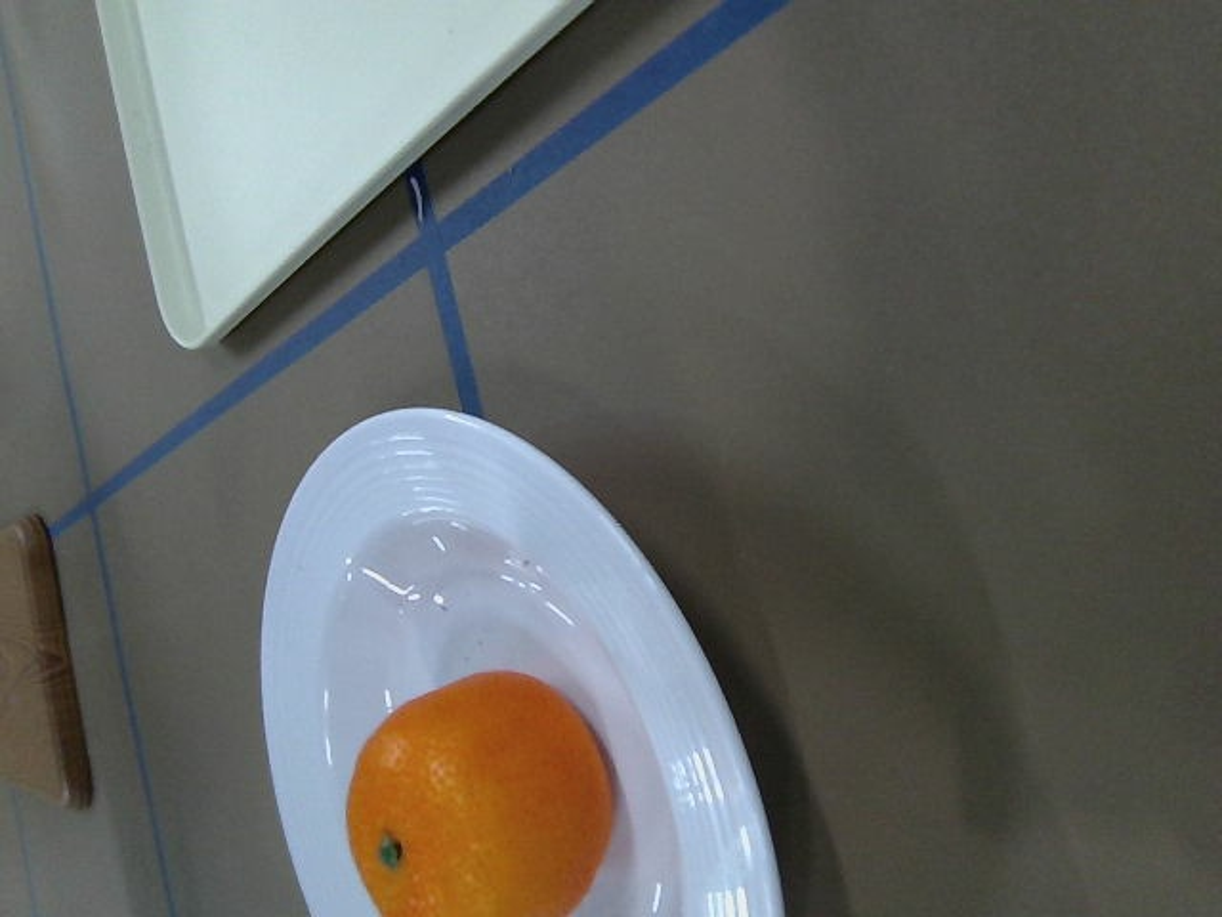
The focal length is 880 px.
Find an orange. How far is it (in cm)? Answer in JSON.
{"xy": [482, 807], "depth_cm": 21.0}
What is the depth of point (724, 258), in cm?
20.9
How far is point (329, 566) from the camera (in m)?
0.292
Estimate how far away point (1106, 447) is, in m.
0.156
